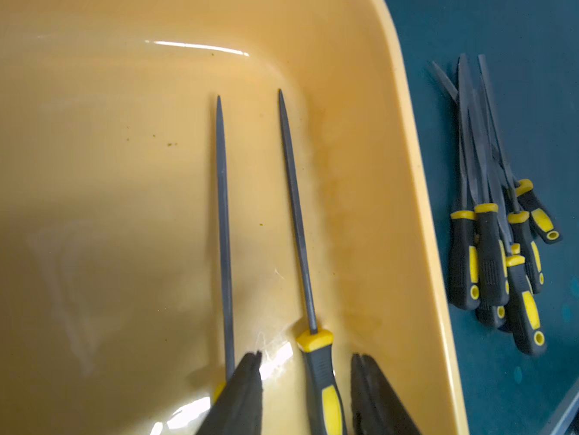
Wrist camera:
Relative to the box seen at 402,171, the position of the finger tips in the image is lower.
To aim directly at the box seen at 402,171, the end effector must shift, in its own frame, up.
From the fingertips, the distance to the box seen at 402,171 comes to 7.1 centimetres.
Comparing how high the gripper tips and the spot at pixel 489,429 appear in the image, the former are higher.
